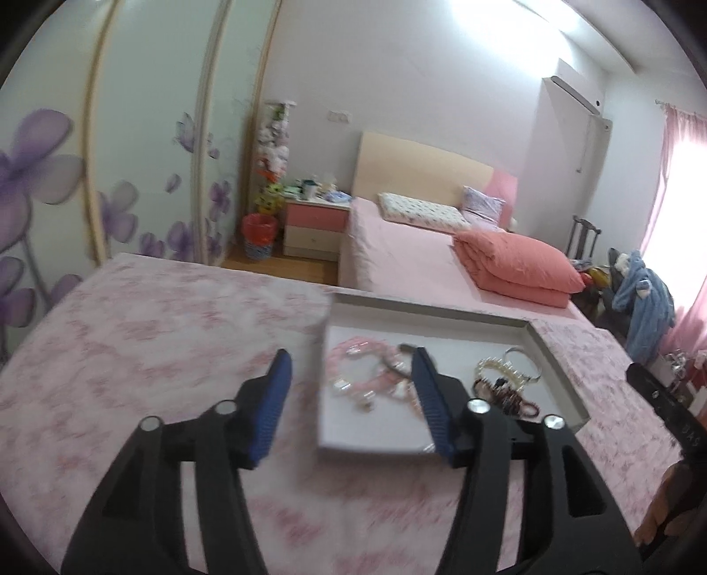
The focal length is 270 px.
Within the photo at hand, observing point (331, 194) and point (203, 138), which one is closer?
point (203, 138)

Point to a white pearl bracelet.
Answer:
(493, 365)

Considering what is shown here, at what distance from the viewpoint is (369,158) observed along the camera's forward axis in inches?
76.78

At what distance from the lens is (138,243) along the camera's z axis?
0.84m

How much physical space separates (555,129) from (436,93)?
133.9 centimetres

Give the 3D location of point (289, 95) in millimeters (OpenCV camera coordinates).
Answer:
(-499, -1516, 1698)

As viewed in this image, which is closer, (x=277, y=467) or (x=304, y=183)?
(x=277, y=467)

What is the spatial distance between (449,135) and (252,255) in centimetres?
185.5

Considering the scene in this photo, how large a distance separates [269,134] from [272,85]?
485 mm

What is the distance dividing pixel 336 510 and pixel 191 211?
152.0cm

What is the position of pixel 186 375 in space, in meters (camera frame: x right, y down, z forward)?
(-0.167, 0.087, 0.225)

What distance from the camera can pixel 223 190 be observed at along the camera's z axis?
159.6cm

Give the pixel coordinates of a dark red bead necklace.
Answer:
(508,394)

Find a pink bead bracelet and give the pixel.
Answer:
[354,354]

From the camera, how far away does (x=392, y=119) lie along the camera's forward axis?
6.042 ft

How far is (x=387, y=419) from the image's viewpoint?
0.771ft

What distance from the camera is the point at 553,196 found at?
84.57 inches

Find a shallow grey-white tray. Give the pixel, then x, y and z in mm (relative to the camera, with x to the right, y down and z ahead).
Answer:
(553, 354), at (293, 97, 310)

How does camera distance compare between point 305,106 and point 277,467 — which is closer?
point 277,467

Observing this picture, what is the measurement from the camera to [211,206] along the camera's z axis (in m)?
1.49

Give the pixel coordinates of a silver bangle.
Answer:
(528, 367)

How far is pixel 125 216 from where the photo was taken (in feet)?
2.34
